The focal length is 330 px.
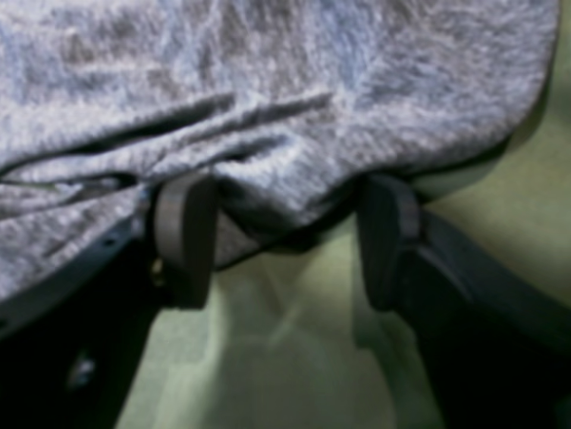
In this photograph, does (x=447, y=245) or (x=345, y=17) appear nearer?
(x=447, y=245)

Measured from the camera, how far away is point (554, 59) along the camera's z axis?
121 millimetres

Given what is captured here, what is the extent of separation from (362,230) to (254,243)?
0.116 feet

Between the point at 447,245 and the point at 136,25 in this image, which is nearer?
the point at 447,245

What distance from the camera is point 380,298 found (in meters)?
0.088

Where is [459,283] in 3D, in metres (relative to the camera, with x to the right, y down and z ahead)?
(0.034, 0.013, 0.064)

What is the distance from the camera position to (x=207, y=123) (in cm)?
11.2

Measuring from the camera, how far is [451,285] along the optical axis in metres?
0.065

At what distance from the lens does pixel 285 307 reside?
0.111 metres

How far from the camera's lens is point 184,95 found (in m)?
0.120

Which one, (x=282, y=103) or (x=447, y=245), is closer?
(x=447, y=245)

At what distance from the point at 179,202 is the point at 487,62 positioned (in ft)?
0.362

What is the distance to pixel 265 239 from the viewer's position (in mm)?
109

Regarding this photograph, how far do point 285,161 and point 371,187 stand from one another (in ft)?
0.089

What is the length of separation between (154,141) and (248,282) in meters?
0.059

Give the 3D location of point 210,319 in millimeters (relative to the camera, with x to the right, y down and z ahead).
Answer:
(-26, 36, 113)

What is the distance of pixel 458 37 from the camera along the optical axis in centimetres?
11.3

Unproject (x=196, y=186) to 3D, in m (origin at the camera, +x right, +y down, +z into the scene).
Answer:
(-0.024, -0.008, 0.090)

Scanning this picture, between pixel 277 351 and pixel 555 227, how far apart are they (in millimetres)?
101

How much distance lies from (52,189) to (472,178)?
14.8 centimetres

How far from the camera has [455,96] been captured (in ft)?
0.350
